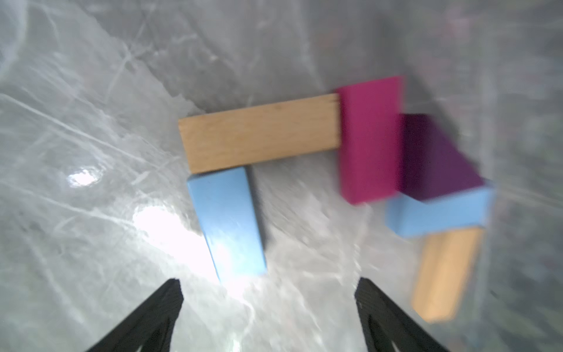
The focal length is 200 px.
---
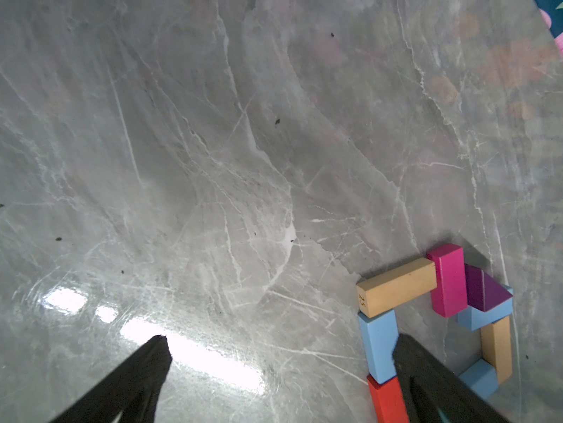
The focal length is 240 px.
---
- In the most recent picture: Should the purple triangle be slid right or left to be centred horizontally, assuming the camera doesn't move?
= left
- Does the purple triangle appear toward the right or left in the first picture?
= right
